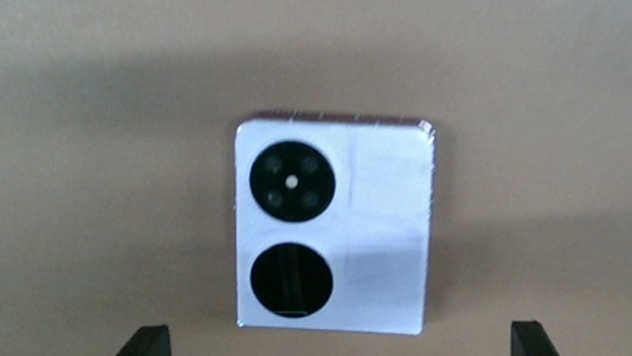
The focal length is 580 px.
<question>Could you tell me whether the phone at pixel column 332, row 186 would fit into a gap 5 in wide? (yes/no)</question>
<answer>yes</answer>
